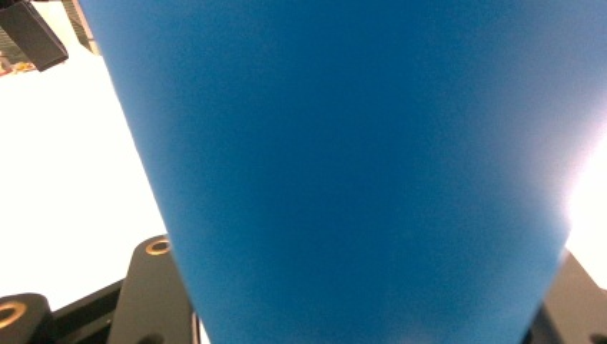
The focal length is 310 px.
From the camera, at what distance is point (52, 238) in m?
0.16

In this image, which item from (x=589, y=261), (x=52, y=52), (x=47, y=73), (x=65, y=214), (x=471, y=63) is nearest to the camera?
(x=471, y=63)

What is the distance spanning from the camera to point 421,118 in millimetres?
35

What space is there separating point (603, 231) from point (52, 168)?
0.33m

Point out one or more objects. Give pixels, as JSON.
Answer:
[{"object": "blue bottle", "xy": [358, 172]}]

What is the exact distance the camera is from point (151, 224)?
16.8cm

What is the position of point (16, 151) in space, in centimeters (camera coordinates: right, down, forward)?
(-22.8, -1.6, 24.6)

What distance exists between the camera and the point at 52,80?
400mm

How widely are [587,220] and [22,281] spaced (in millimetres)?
271

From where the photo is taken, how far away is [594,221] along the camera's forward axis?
0.15 metres

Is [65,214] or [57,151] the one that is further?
[57,151]

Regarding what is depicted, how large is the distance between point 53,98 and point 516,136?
0.44 metres

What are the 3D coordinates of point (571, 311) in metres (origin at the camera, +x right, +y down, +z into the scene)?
(0.052, 0.027, 0.059)

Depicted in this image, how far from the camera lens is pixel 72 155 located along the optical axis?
0.23 m

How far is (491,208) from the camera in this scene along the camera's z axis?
42 millimetres

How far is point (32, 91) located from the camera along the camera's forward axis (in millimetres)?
372

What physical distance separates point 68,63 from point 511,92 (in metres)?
0.60

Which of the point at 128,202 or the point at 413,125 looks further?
the point at 128,202
